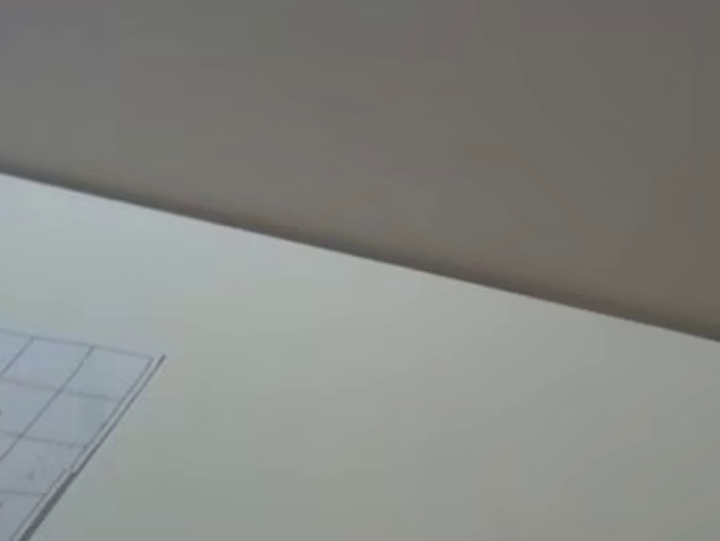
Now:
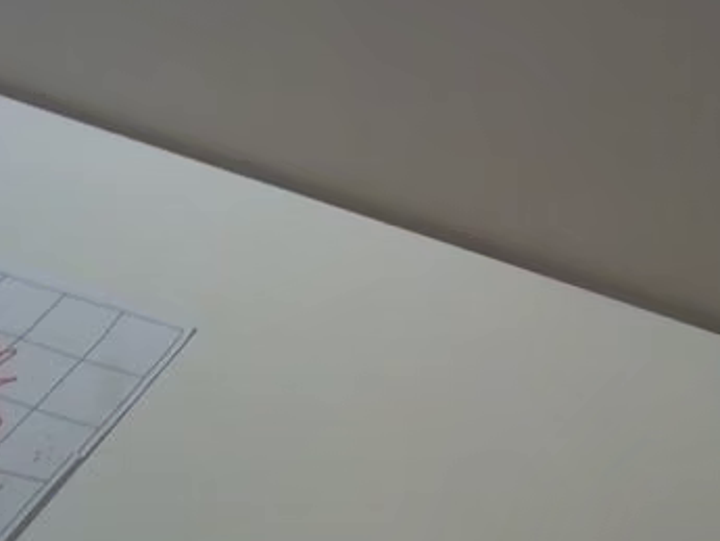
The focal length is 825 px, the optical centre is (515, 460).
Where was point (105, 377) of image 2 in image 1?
[91, 403]
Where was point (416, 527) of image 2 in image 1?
[404, 515]
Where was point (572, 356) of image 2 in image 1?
[533, 356]
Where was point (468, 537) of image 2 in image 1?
[455, 521]
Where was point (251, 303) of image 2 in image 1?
[226, 331]
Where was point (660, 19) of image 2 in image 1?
[586, 42]
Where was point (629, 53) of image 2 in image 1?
[560, 74]
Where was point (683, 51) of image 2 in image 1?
[609, 68]
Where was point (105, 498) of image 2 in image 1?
[101, 511]
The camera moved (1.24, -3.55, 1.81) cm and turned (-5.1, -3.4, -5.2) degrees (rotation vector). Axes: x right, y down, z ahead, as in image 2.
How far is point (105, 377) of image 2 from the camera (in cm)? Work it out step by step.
Match in image 1: (91, 403)
Lens distortion: small
With the camera's turn undone = (91, 403) rotated by (5.1, 3.4, 5.2) degrees = (156, 296)
Shift in y = 296 - 377 = -81 px
Pixels from centre = 296 - 460 = -164 px
Depth = (focal length * move down - pixels from centre * move ahead) / shift = (825 * (-3.55) - (-164) * 1.81) / (-81) = (-2928.75 - (-296.84)) / (-81) = -2631.91 / (-81) = 32.5 cm
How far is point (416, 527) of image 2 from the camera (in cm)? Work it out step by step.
Match in image 1: (404, 515)
Lens distortion: small
With the camera's turn undone = (404, 515) rotated by (5.1, 3.4, 5.2) degrees = (452, 433)
Shift in y = 433 - 527 = -94 px
Pixels from centre = 433 - 460 = -27 px
Depth = (focal length * move down - pixels from centre * move ahead) / shift = (825 * (-3.55) - (-27) * 1.81) / (-94) = (-2928.75 - (-48.87)) / (-94) = -2879.88 / (-94) = 30.6 cm
